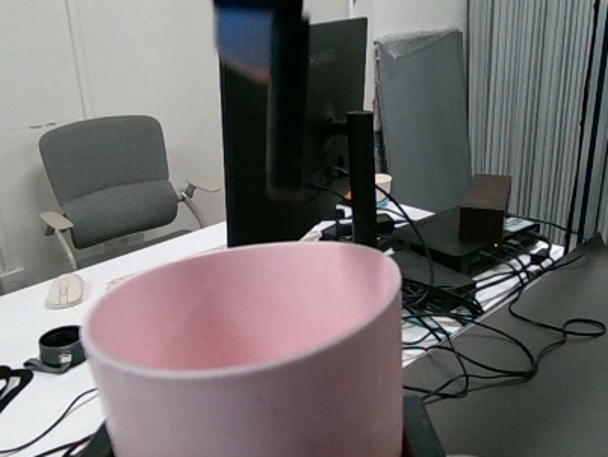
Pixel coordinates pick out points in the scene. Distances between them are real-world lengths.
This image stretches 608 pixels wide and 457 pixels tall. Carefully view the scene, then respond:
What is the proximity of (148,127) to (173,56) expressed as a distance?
0.371 meters

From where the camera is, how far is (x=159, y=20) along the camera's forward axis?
7.585ft

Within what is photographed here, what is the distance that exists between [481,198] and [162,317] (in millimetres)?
1072

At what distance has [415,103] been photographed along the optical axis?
2.301 metres

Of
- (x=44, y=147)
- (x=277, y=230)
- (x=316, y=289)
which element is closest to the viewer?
(x=316, y=289)

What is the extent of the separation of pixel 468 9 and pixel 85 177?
5.440 feet

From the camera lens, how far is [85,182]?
80.72 inches

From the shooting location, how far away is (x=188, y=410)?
9.5 centimetres

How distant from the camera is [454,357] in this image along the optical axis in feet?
2.759

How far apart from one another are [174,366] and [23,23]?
2.194 m

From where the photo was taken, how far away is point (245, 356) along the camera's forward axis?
0.513 feet

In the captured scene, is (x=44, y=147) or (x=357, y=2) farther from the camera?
(x=357, y=2)

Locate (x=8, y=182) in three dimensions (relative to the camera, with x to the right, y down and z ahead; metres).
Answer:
(-1.052, -0.164, 2.087)

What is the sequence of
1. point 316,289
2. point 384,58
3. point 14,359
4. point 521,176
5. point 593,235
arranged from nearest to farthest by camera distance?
1. point 316,289
2. point 14,359
3. point 593,235
4. point 384,58
5. point 521,176

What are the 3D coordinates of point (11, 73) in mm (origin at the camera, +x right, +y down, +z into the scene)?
(-1003, -532, 2005)

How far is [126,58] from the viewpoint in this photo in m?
2.259

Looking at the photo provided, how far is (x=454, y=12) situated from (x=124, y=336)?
2532 millimetres

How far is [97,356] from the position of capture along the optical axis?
10.4 centimetres

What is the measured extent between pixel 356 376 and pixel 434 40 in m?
2.398

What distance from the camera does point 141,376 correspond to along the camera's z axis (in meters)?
0.096

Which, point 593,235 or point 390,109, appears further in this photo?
point 390,109

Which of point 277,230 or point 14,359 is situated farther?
point 14,359

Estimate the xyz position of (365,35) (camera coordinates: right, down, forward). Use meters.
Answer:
(0.116, -0.364, 1.103)
